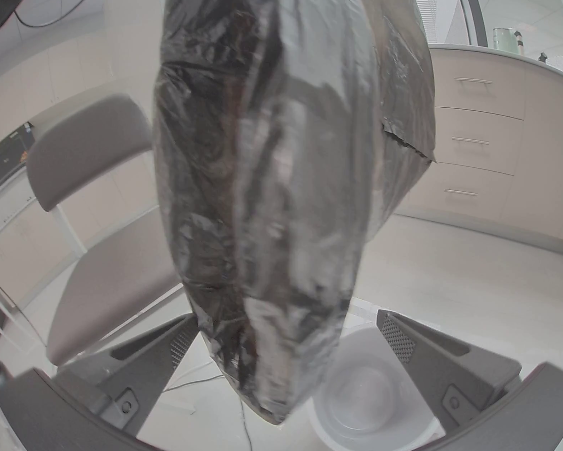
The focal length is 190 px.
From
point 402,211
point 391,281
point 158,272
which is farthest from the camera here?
point 402,211

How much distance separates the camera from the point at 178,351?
0.07 metres

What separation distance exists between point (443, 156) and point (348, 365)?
2.658 feet

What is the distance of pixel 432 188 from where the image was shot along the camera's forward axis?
26.17 inches

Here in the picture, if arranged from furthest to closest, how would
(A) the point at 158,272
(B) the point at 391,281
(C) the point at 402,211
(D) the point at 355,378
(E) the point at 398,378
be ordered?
1. (C) the point at 402,211
2. (B) the point at 391,281
3. (D) the point at 355,378
4. (E) the point at 398,378
5. (A) the point at 158,272

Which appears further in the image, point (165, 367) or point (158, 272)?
point (158, 272)

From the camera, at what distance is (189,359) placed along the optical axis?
51.5 cm

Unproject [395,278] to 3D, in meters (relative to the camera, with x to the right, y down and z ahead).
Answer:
(0.427, 0.201, 0.616)

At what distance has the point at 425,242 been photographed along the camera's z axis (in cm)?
70.6

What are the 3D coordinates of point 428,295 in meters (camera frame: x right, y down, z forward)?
(0.510, 0.245, 0.514)

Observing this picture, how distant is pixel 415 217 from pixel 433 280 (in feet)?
1.35

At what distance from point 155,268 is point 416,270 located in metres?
0.81

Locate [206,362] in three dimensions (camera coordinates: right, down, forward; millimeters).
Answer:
(-248, 448, 500)

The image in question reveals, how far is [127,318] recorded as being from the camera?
0.640 ft

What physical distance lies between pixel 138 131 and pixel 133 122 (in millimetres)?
31

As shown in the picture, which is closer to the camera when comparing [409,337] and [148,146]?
[409,337]

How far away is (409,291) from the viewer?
0.55m

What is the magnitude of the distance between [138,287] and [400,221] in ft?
3.45

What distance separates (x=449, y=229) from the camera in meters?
0.71

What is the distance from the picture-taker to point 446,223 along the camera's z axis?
738 millimetres

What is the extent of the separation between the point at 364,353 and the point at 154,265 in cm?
43.5

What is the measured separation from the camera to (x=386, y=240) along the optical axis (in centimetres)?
78.5

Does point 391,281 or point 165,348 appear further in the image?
point 391,281
